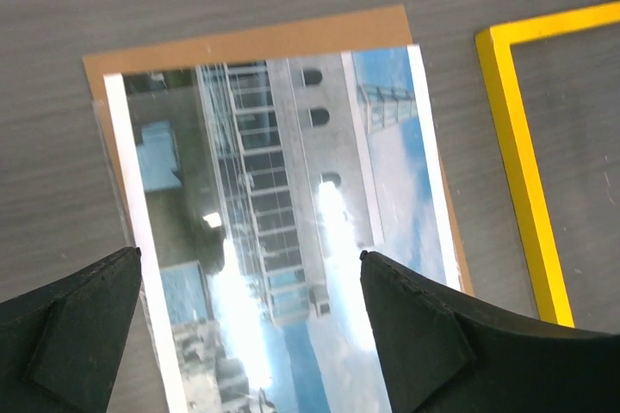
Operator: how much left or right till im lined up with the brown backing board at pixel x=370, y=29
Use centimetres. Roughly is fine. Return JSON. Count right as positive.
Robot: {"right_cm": 11}
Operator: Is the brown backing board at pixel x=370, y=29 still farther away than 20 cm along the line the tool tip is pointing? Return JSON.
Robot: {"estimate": true}
